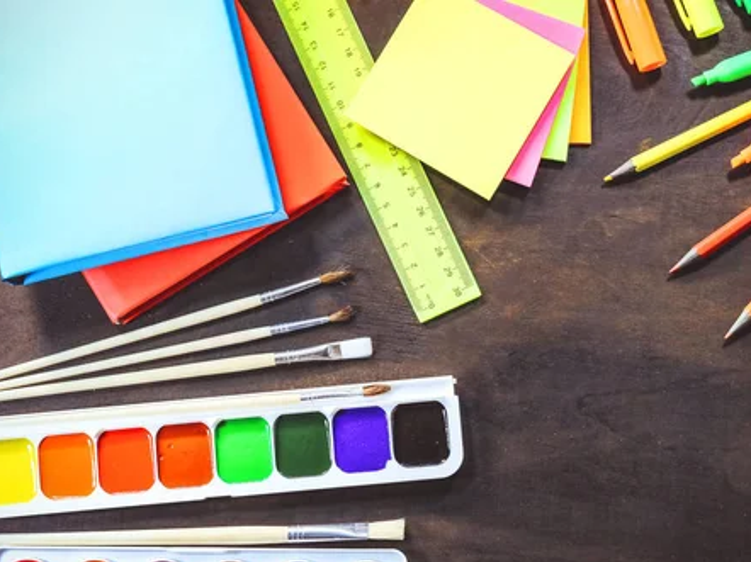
I'd like to know the distance between the paintbrush at [214, 401] and the brush ferrule at [328, 532]. Use m. Answer in JSON.
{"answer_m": 0.08}
Measure the brush ferrule at [328, 532] for me, longest side. Use m. Answer in JSON.
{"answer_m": 0.04}
Guess how far the purple paint pan at [361, 440] is from the lens. Use m. Answer in JSON.
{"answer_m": 0.65}
Distance of the brush ferrule at [328, 532] from the lens (m)? Answer in JSON.
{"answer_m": 0.64}
